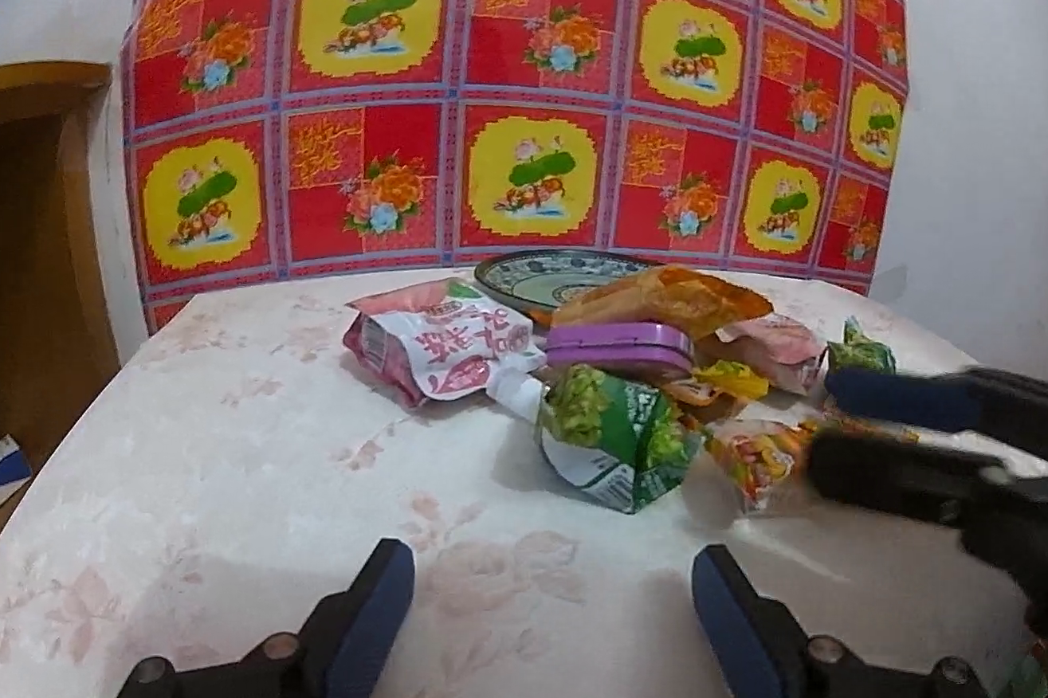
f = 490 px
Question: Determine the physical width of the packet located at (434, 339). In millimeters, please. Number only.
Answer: 77

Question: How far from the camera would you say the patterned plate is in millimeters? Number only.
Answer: 350

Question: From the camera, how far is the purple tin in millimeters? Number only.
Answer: 176

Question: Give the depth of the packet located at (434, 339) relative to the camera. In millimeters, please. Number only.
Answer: 184

